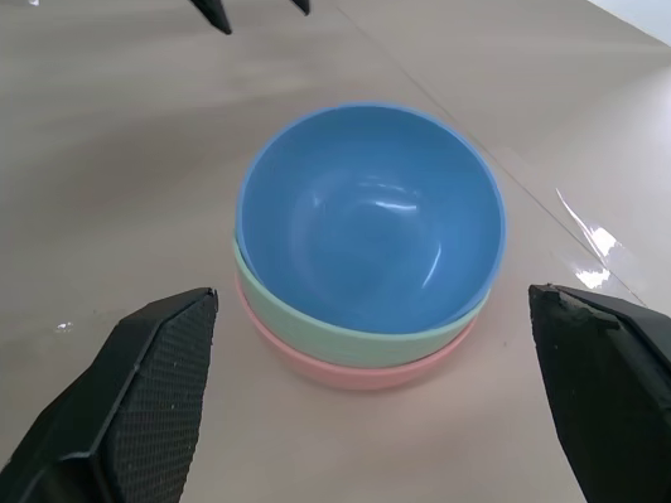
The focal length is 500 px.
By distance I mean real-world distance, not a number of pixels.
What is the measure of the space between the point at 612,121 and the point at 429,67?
19.7 centimetres

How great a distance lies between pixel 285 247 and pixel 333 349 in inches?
3.33

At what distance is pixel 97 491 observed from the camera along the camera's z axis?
0.058m

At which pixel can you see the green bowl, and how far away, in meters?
(361, 348), 0.212 meters

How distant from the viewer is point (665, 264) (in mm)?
376

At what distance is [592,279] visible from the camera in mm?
357

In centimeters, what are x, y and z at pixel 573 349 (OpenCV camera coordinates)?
(4.0, 1.7, 8.4)

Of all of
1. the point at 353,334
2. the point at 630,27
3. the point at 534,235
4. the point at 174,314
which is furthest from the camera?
the point at 630,27

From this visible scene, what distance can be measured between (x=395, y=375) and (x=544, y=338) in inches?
5.74

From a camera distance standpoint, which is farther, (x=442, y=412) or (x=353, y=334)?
(x=442, y=412)

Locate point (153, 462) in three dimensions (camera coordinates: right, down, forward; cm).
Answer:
(-2.6, 3.0, 6.9)

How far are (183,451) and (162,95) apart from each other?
16.88 inches

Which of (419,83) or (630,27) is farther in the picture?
(630,27)

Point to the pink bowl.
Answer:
(355, 376)

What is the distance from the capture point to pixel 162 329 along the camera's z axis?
75mm

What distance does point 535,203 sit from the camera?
0.409 metres

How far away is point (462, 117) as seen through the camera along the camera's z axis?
19.04 inches

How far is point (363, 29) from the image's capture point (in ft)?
1.907

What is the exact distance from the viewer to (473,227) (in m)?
0.269
